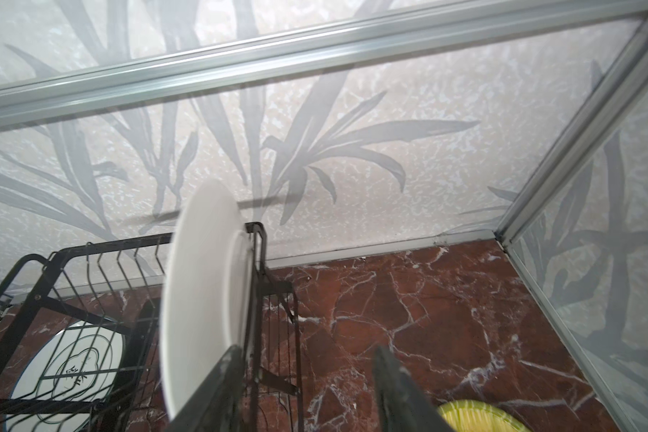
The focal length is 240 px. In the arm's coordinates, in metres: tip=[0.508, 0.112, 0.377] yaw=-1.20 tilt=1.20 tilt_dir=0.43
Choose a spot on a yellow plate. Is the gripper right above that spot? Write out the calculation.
Yellow plate: pixel (470, 416)
Where the gripper would land: (344, 427)
Error right in the image ≈ 0.178 m
Error up in the image ≈ 0.010 m
Image right, in the arm's axes = (cos(yaw), sin(yaw)) = (cos(-1.20), sin(-1.20)) = (0.362, -0.932)
Image up, in the arm's axes = (-sin(yaw), cos(yaw)) = (0.932, 0.362)
Move = error right * image right + error up * image up = 0.178 * (0.362, -0.932) + 0.010 * (0.932, 0.362) = (0.074, -0.162) m
Target = tip + move = (0.508, 0.112) + (0.074, -0.162) = (0.582, -0.050) m
Distance to move = sqrt(0.074^2 + (-0.162)^2) = 0.178 m
Lined up (within 0.02 m)? 0.178 >= 0.02, so no
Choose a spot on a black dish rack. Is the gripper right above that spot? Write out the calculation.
Black dish rack: pixel (235, 410)
Where the gripper would land: (344, 427)
Error right in the image ≈ -0.025 m
Error up in the image ≈ -0.016 m, ignoring height (the point only appears above the landing spot because of the viewpoint)
Image right, in the arm's axes = (cos(yaw), sin(yaw)) = (cos(-1.20), sin(-1.20)) = (0.362, -0.932)
Image up, in the arm's axes = (-sin(yaw), cos(yaw)) = (0.932, 0.362)
Move = error right * image right + error up * image up = -0.025 * (0.362, -0.932) + (-0.016) * (0.932, 0.362) = (-0.024, 0.018) m
Target = tip + move = (0.508, 0.112) + (-0.024, 0.018) = (0.484, 0.130) m
Distance to move = sqrt((-0.024)^2 + 0.018^2) = 0.030 m
Lined up (within 0.02 m)? 0.030 >= 0.02, so no
